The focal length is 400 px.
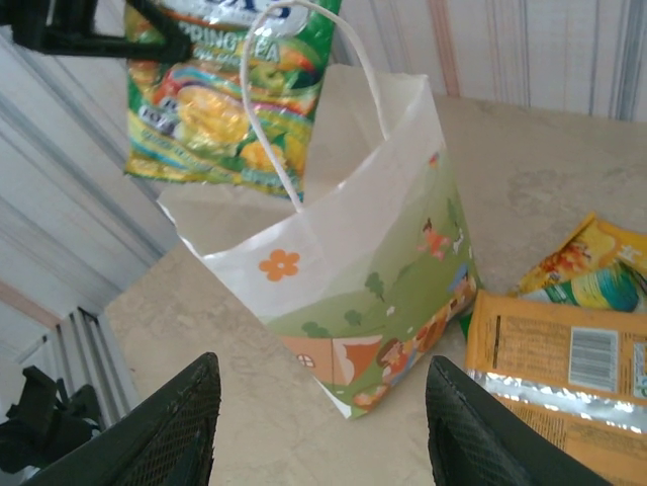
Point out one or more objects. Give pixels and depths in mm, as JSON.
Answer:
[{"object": "bag", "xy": [374, 294], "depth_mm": 296}]

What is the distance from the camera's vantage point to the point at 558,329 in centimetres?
31.4

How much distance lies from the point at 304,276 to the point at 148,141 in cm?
14.4

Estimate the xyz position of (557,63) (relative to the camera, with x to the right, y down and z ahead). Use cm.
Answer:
(31.8, -23.8, 53.1)

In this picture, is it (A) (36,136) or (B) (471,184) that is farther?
(A) (36,136)

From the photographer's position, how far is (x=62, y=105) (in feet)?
2.078

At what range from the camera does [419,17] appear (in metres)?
0.647

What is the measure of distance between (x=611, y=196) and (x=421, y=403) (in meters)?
0.320

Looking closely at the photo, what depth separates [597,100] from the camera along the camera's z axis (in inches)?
20.68

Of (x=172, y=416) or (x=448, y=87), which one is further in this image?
(x=448, y=87)

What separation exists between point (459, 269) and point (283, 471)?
26.8cm

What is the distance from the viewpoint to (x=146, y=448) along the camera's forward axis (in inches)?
2.50

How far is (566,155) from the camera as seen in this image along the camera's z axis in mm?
518

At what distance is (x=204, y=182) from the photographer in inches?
11.38

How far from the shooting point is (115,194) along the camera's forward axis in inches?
28.75

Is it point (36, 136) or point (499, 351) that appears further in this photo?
point (36, 136)

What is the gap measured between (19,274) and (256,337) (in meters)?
0.471

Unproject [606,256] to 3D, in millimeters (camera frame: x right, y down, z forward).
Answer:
(278, 16, 385)
